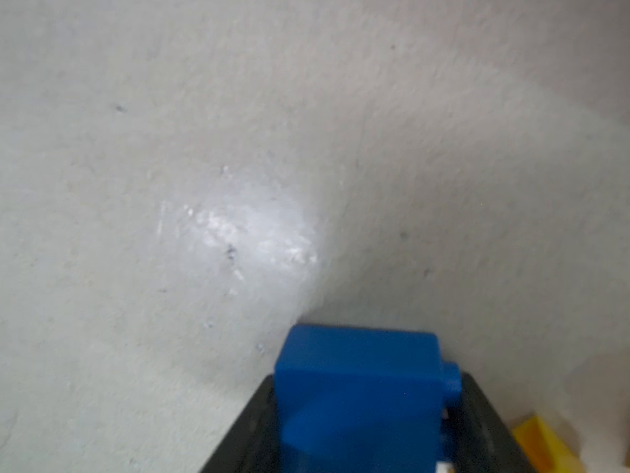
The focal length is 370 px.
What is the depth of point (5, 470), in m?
0.12
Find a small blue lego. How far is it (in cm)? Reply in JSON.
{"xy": [364, 387], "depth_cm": 8.2}
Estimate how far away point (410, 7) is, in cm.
7.8
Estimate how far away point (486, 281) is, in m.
0.09
